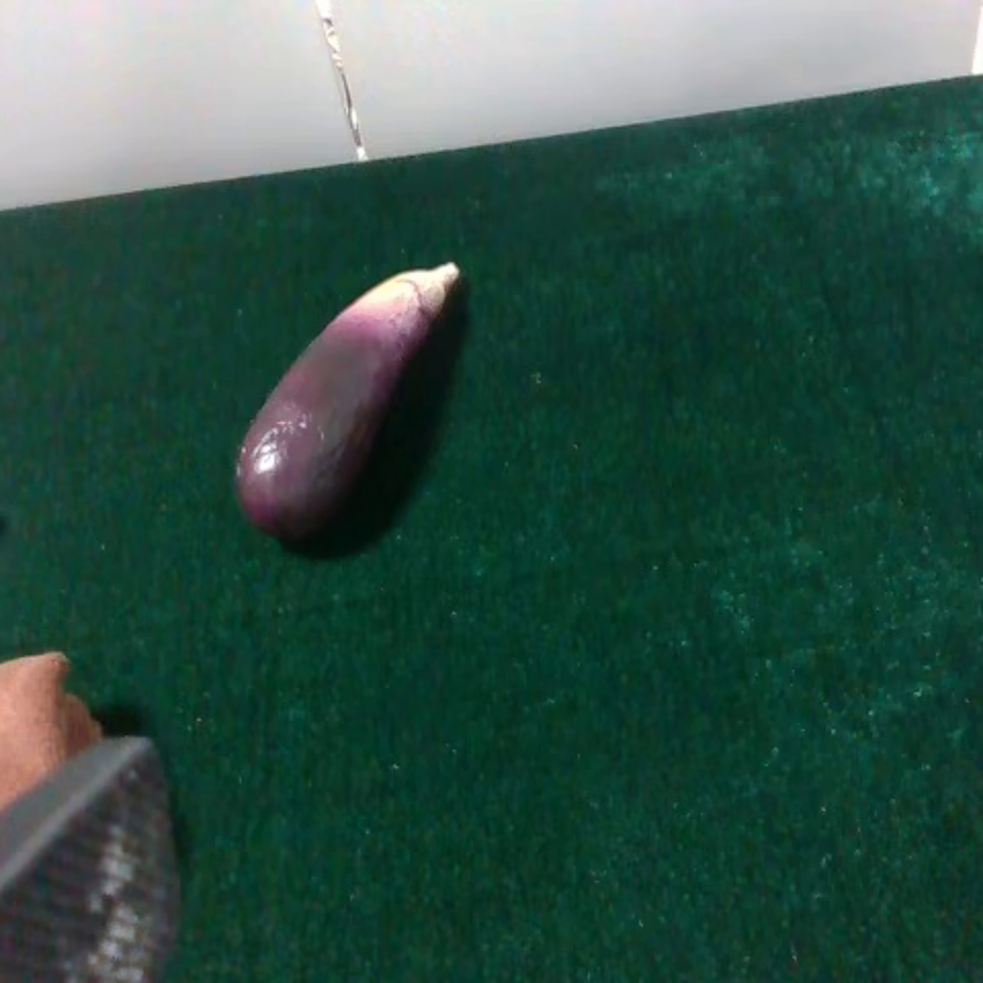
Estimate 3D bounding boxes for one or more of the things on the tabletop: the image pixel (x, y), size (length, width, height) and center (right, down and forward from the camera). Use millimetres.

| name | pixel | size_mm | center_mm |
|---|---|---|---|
| purple eggplant | [314, 433] | [163, 38, 43] | [-53, -45, 526] |

